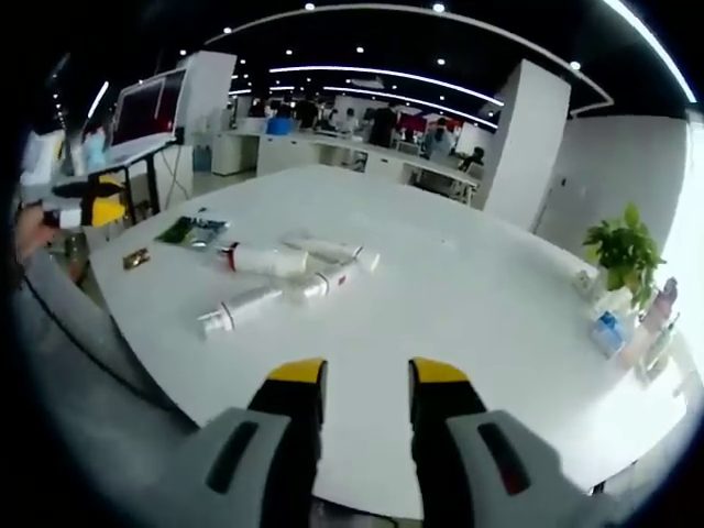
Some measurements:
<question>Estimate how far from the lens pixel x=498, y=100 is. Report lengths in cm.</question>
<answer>328.1 cm</answer>
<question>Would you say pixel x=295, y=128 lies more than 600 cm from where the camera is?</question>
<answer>no</answer>
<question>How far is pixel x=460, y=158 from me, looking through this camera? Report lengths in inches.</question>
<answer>141.3 in</answer>
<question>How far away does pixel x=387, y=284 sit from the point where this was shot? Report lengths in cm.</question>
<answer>38.7 cm</answer>
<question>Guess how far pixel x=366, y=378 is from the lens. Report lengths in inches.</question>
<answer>9.1 in</answer>
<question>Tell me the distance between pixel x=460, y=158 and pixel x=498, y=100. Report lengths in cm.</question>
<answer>182.0 cm</answer>
